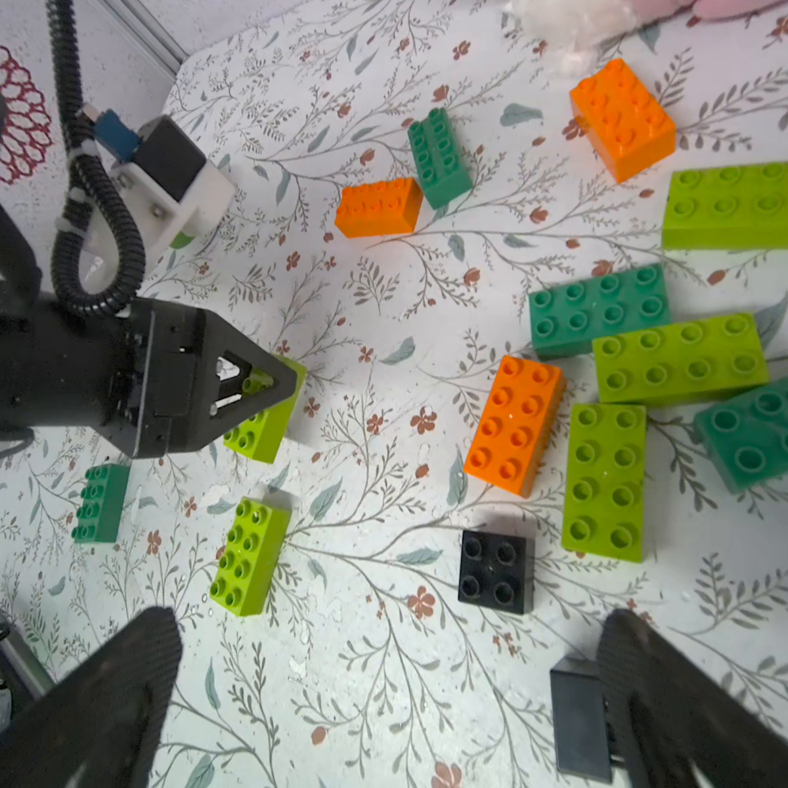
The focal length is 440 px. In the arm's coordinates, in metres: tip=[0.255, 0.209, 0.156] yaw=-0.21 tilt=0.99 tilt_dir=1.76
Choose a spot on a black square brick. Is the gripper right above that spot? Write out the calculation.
Black square brick: at (495, 572)
Spot straight below the gripper: (549, 617)
Gap right in the picture ≈ -0.017 m
Gap up in the picture ≈ 0.019 m
Picture right, in the arm's axes = (cos(yaw), sin(yaw)) = (cos(-0.21), sin(-0.21)) = (0.978, -0.208)
Picture up, in the arm's axes = (-sin(yaw), cos(yaw)) = (0.208, 0.978)
Move = gap right × picture right + gap up × picture up = -0.017 × (0.978, -0.208) + 0.019 × (0.208, 0.978) = (-0.013, 0.022) m
New position = tip + move = (0.255, 0.209) + (-0.013, 0.022) = (0.242, 0.231) m
Distance to move = √((-0.013)² + 0.022²) = 0.026 m
Lined up (within 0.02 m)? 0.026 ≥ 0.02, so no
